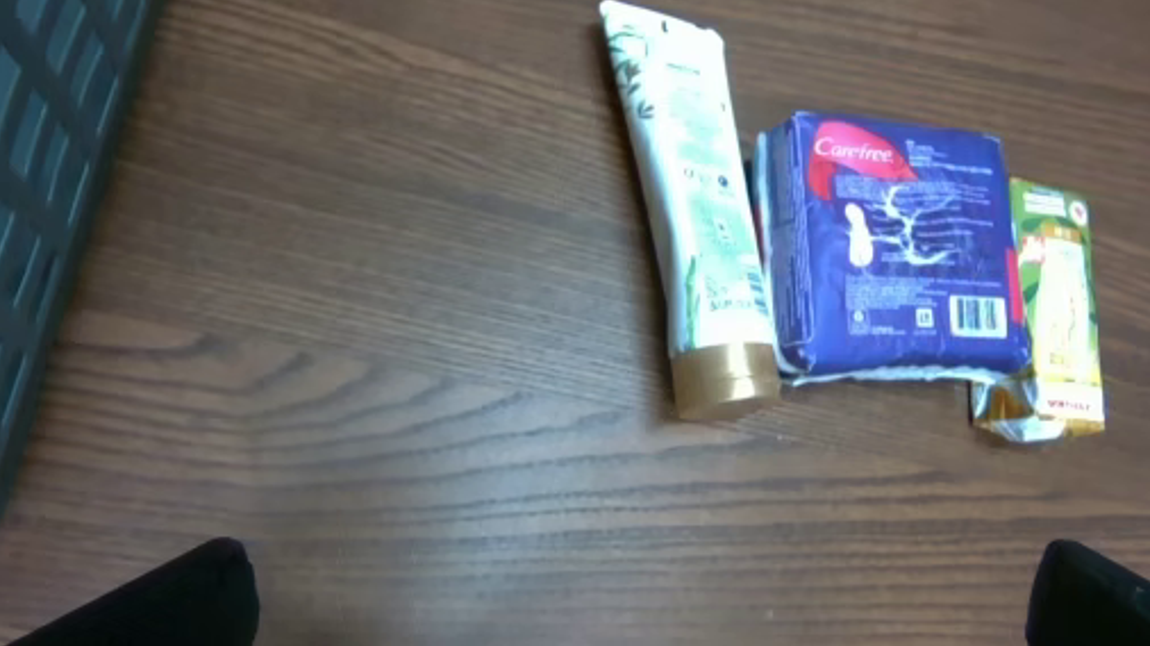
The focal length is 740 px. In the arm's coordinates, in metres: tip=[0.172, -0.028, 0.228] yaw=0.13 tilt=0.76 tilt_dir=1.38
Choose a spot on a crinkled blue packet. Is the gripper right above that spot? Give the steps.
Crinkled blue packet: at (882, 192)
Going straight down, the gripper lands at: (468, 531)
Gap right in the image ≈ 0.177 m
Gap up in the image ≈ 0.155 m
Image right, in the arm's axes = (cos(yaw), sin(yaw)) = (cos(0.13), sin(0.13)) = (0.992, 0.130)
Image up, in the arm's axes = (-sin(yaw), cos(yaw)) = (-0.130, 0.992)
Move = gap right · image right + gap up · image up = 0.177 · (0.992, 0.130) + 0.155 · (-0.130, 0.992) = (0.155, 0.177) m
Goal = tip + move = (0.172, -0.028) + (0.155, 0.177) = (0.327, 0.149) m
Length of the move = √(0.155² + 0.177²) = 0.235 m
Lined up (within 0.02 m)? 0.235 ≥ 0.02, so no
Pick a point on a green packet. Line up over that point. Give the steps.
Green packet: at (1039, 406)
Going straight down, the gripper lands at: (468, 531)
Gap right in the image ≈ 0.272 m
Gap up in the image ≈ 0.061 m
Image right, in the arm's axes = (cos(yaw), sin(yaw)) = (cos(0.13), sin(0.13)) = (0.992, 0.130)
Image up, in the arm's axes = (-sin(yaw), cos(yaw)) = (-0.130, 0.992)
Move = gap right · image right + gap up · image up = 0.272 · (0.992, 0.130) + 0.061 · (-0.130, 0.992) = (0.262, 0.096) m
Goal = tip + move = (0.172, -0.028) + (0.262, 0.096) = (0.434, 0.068) m
Length of the move = √(0.262² + 0.096²) = 0.279 m
Lined up already (within 0.02 m)? 0.279 ≥ 0.02, so no
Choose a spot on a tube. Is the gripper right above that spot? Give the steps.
Tube: at (664, 53)
Going straight down, the gripper lands at: (468, 531)
Gap right in the image ≈ 0.078 m
Gap up in the image ≈ 0.229 m
Image right, in the arm's axes = (cos(yaw), sin(yaw)) = (cos(0.13), sin(0.13)) = (0.992, 0.130)
Image up, in the arm's axes = (-sin(yaw), cos(yaw)) = (-0.130, 0.992)
Move = gap right · image right + gap up · image up = 0.078 · (0.992, 0.130) + 0.229 · (-0.130, 0.992) = (0.048, 0.237) m
Goal = tip + move = (0.172, -0.028) + (0.048, 0.237) = (0.220, 0.209) m
Length of the move = √(0.048² + 0.237²) = 0.242 m
Lined up (within 0.02 m)? 0.242 ≥ 0.02, so no
